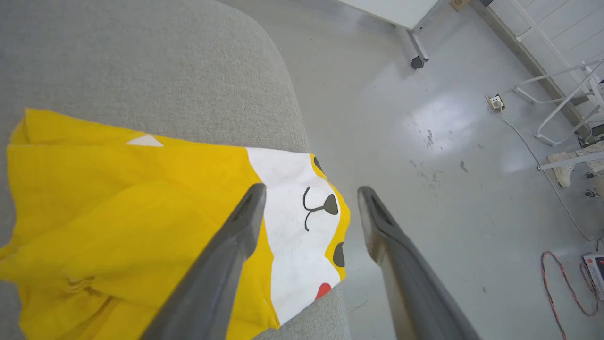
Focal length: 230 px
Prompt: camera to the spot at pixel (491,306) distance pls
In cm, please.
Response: 74.5

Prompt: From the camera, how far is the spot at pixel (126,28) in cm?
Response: 21.6

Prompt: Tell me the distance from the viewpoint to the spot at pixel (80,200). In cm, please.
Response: 13.2

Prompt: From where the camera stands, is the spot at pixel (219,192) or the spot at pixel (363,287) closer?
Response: spot at pixel (219,192)

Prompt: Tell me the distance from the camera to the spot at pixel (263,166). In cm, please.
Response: 21.0

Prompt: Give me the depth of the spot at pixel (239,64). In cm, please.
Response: 26.6

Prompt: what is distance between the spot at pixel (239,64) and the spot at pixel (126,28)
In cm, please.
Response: 11.0

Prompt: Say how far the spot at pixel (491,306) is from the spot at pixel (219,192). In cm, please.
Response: 99.7

